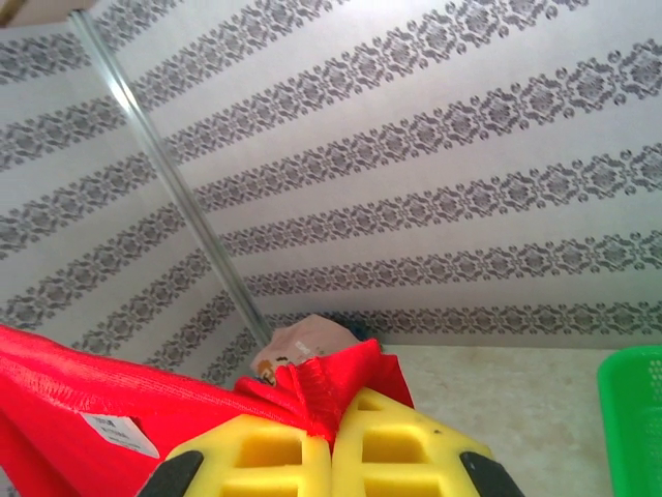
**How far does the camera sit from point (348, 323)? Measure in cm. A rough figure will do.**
Around 103cm

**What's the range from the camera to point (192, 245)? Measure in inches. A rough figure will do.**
Around 41in

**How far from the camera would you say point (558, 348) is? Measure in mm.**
Around 785mm

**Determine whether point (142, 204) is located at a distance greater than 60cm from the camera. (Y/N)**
Y

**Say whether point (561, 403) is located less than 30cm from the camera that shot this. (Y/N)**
N

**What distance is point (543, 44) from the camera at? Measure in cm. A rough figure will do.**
Around 54cm

